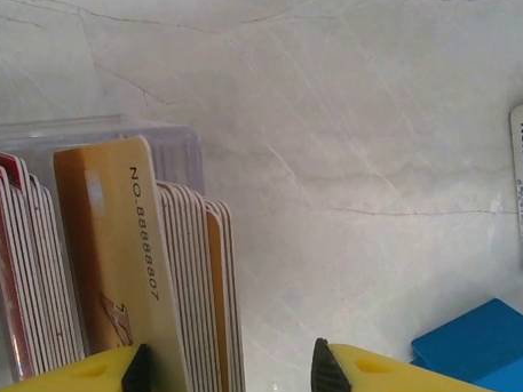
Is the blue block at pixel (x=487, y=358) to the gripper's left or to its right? Right
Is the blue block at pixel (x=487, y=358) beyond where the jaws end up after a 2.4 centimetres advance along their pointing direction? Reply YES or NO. YES
